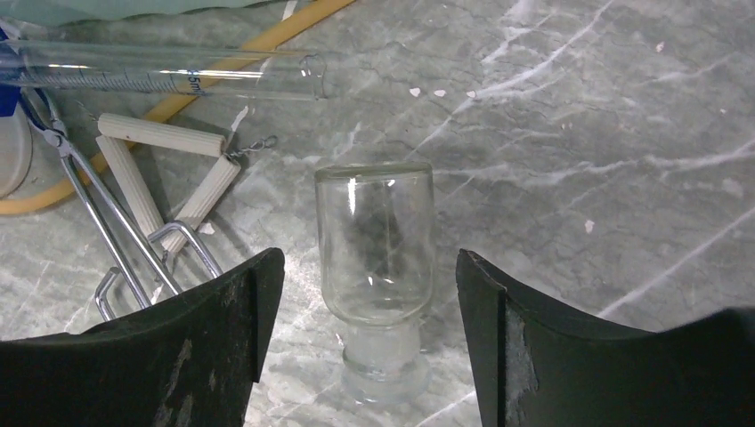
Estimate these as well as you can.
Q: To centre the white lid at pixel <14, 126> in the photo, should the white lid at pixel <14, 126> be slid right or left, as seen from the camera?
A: Right.
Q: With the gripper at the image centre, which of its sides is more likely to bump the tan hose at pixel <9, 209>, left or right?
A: Left.
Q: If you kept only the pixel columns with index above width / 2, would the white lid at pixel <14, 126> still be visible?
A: No.
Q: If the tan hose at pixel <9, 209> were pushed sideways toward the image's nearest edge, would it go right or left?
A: Left.
